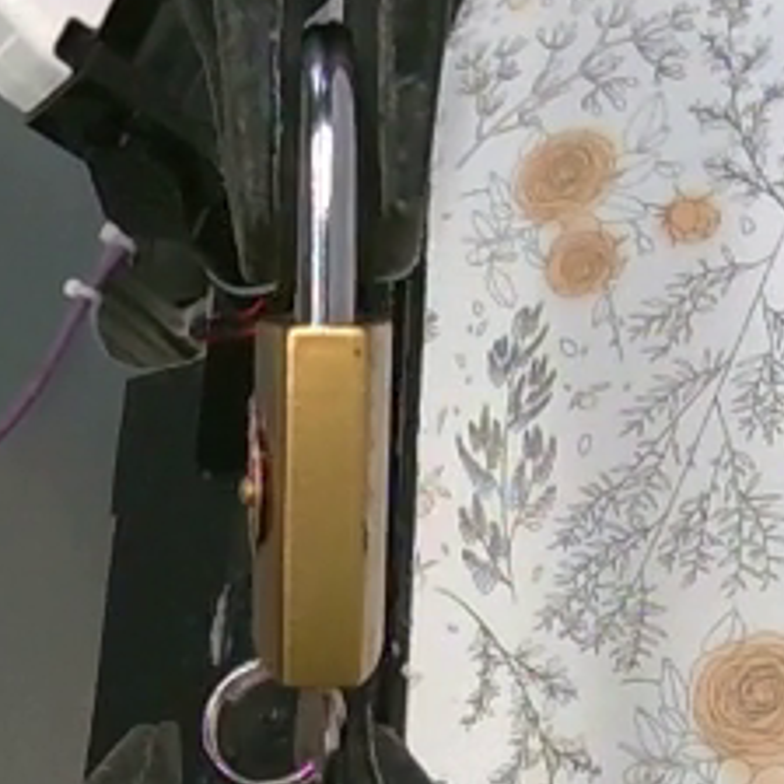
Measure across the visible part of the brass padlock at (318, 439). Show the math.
Actual span ≈ 5.8 cm
Opposite edges: (311, 688), (331, 30)
Apparent span = sqrt((331 - 311)^2 + (688 - 30)^2) = 658 px
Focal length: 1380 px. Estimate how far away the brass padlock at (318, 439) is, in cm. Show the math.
Distance = focal length * actual span / apparent span = 1380 * 5.8 / 658 = 12.2 cm
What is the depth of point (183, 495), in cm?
54.6
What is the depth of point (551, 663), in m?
0.436
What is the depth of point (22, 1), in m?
0.421
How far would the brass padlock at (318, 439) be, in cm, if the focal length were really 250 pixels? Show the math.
Distance = focal length * actual span / apparent span = 250 * 5.8 / 658 = 2.2 cm
